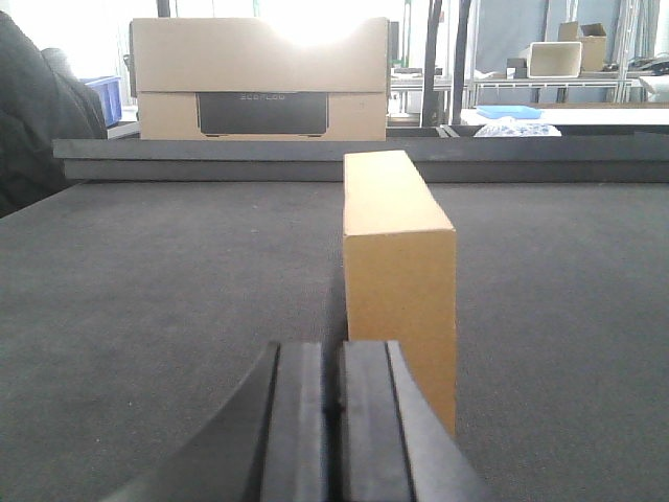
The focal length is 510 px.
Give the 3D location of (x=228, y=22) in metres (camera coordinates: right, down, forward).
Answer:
(-0.181, -0.383, 0.966)

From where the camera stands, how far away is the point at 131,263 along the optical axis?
25.06 inches

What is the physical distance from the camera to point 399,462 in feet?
0.262

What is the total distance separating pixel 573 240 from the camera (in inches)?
26.57

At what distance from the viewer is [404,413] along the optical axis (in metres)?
0.092

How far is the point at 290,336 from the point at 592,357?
0.248 meters

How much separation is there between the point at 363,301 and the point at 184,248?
457mm

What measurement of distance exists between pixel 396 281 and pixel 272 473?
0.625 feet

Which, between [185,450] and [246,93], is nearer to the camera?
[185,450]

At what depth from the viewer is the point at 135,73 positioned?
1.043m

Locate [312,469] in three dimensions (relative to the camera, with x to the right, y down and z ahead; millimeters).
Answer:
(-2, 36, 79)

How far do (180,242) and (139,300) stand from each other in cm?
17.5

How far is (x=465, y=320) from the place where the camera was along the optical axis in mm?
479

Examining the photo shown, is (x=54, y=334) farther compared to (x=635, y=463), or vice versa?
(x=54, y=334)

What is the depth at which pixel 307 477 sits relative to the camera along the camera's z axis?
0.077m

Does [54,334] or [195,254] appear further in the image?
[195,254]

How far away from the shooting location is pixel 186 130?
3.366ft
